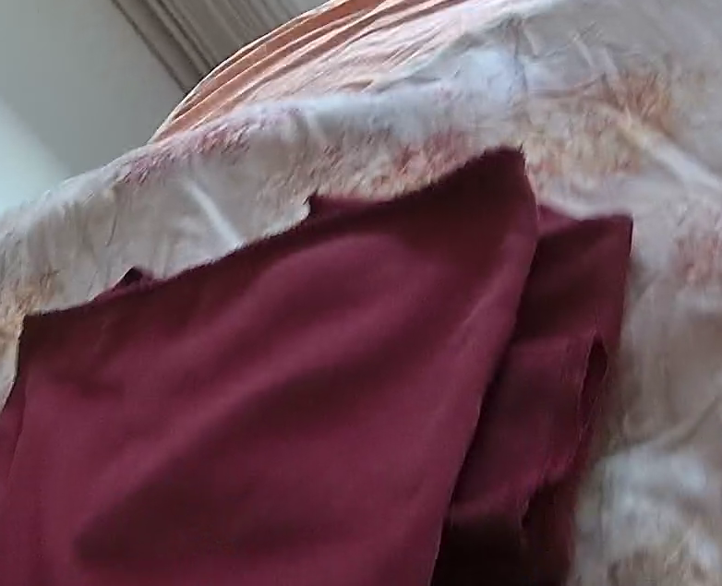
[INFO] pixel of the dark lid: Dark lid not found
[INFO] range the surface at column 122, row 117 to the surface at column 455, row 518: 2.44 m
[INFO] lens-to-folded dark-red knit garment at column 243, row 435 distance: 0.29 m
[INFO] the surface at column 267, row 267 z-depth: 0.37 m
